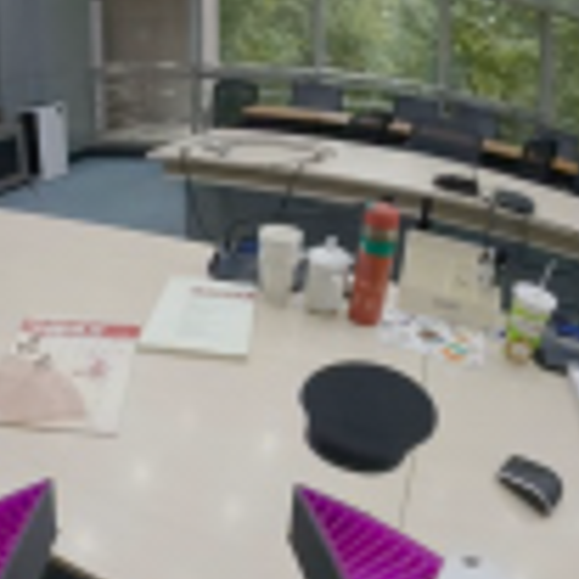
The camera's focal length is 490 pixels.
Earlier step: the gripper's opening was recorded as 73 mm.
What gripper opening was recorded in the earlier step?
It was 73 mm.
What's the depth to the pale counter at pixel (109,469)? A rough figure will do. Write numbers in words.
fifty-four centimetres
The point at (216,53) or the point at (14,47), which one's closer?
the point at (14,47)
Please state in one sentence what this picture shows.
The picture shows a pale table in a meeting room with papers, drinking vessels and other small items on it, viewed from just behind a gripper.
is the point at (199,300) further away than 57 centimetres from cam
yes
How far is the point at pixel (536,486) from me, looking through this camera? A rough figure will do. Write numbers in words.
fifty-five centimetres
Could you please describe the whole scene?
A light-coloured table in the foreground holds printed papers, a white cup, a white lidded vessel, a red bottle, a disposable cup with a straw and a dark rounded pad. Behind it stand further tables and dark chairs on a blue floor. Large windows at the back look out onto green foliage.
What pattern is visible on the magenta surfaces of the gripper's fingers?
The magenta surfaces bear a series of parallel ridges or stripes.
